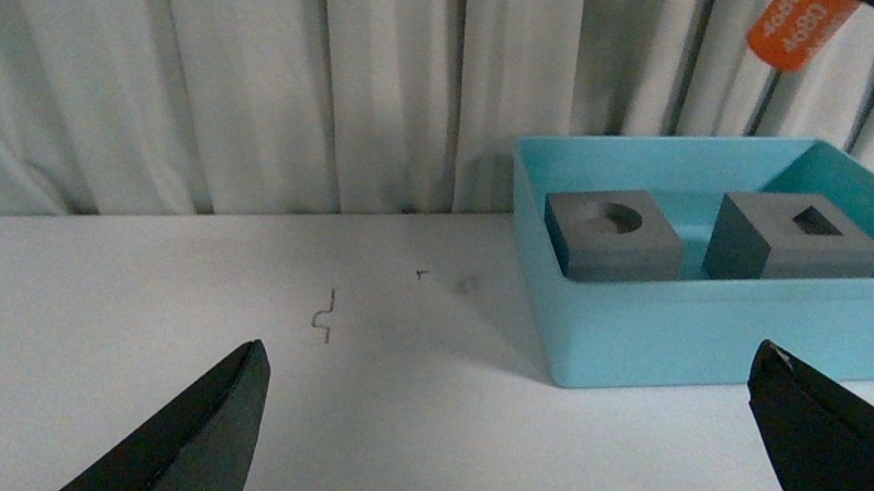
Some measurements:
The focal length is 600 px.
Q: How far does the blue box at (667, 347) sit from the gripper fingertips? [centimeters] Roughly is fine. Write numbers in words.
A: thirty-five centimetres
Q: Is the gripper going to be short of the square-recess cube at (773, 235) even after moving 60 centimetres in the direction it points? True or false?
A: false
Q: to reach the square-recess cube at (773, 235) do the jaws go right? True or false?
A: true
